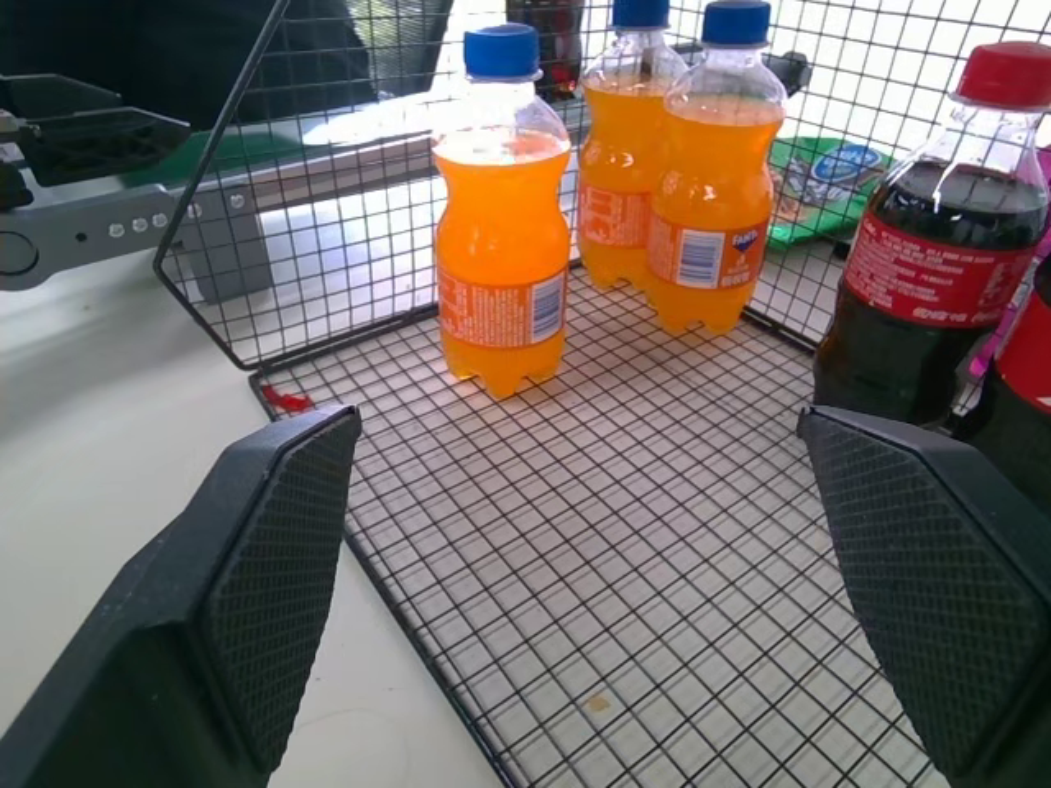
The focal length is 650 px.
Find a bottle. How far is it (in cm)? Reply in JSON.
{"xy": [501, 245], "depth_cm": 27.6}
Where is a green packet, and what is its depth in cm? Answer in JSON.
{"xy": [826, 176], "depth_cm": 52.8}
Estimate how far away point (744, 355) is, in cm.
35.6
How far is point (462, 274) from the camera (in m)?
0.285
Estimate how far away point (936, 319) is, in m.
0.245
